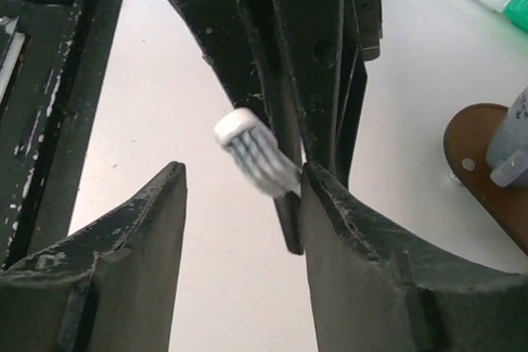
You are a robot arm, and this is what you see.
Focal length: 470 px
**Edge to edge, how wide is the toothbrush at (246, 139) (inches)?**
0.4 in wide.

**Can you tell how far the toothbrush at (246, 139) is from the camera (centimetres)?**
Maybe 10.2 cm.

